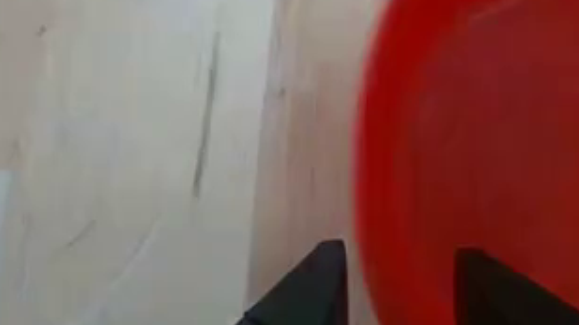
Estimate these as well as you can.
Report the depth value at the spot at (514, 108). No need to be exact.
Approx. 13 cm.
The spot at (391, 297) — depth? No need to be exact.
Approx. 12 cm.
How far from the camera would you say the spot at (256, 29) is? No need to be exact.
Approx. 13 cm.
From this vantage point, how far off is the spot at (390, 113)? No need to be exact.
Approx. 13 cm.
distance from camera to the spot at (49, 162)? No need to be exact.
Approx. 12 cm.
Is distance camera to the spot at (457, 14) smaller than 7 cm? Answer yes or no.
No.
How far is the spot at (457, 14) away from the spot at (213, 61)? No need to be exact.
Approx. 5 cm.
